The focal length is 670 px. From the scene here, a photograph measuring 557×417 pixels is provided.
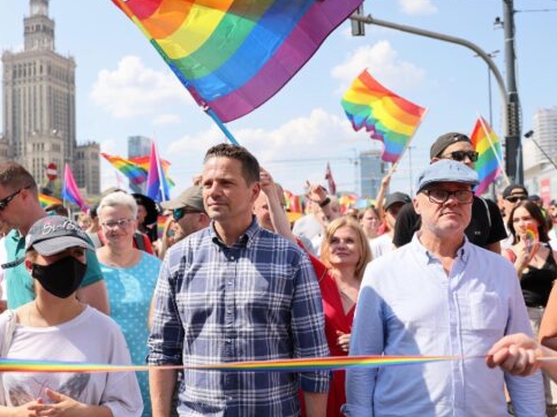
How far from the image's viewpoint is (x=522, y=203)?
6222 millimetres

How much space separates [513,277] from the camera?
10.3ft

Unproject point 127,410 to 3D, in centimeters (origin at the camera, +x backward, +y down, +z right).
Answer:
(-286, 87, -65)

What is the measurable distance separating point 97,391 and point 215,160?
1169 mm

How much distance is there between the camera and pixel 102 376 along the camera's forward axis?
2848 mm

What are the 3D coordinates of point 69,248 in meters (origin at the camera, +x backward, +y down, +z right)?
(-2.94, 0.18, -0.93)

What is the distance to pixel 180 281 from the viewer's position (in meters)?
3.16

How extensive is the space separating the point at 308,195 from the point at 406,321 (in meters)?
4.46

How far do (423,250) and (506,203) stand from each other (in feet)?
16.8

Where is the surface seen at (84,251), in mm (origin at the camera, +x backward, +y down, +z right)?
(-3063, 201, -900)

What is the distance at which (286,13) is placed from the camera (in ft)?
13.4

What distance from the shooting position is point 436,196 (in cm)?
313

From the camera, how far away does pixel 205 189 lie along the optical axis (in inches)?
124

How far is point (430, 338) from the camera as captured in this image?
118 inches

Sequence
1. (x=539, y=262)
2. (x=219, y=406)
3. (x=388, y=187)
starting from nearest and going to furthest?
(x=219, y=406) → (x=539, y=262) → (x=388, y=187)

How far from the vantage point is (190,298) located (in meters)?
3.07

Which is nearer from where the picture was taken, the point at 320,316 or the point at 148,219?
the point at 320,316

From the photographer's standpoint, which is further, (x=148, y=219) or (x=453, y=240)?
(x=148, y=219)

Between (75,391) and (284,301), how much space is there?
985 mm

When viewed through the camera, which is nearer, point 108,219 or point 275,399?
point 275,399

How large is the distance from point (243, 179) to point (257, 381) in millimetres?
929

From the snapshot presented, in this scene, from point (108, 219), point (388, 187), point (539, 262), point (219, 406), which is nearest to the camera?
point (219, 406)

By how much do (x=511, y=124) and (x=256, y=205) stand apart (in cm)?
819
